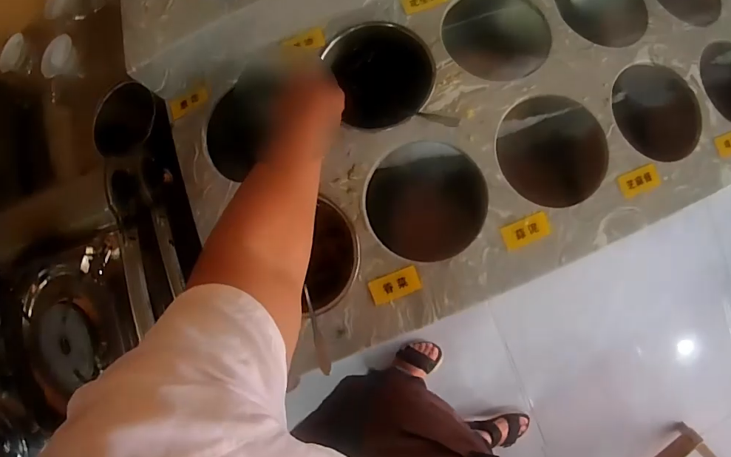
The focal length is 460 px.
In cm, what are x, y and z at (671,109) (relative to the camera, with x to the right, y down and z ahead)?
(56.2, -22.9, 69.3)

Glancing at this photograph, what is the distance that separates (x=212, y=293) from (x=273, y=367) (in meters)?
0.060

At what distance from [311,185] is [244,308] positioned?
177mm

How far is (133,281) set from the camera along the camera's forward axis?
469mm

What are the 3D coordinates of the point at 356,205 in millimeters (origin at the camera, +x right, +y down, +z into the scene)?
(-11, -27, 546)

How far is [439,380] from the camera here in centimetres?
118.9

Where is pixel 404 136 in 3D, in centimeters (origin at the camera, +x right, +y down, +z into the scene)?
(4.6, -11.3, 55.4)

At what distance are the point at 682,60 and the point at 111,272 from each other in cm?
79.7

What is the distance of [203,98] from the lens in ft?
1.898

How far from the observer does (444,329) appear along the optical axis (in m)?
1.203

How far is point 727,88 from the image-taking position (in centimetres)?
64.7

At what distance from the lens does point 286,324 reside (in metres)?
0.311

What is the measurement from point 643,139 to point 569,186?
0.220 meters

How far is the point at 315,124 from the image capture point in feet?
1.427

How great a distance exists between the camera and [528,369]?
120.0cm

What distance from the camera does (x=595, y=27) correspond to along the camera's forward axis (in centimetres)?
72.9
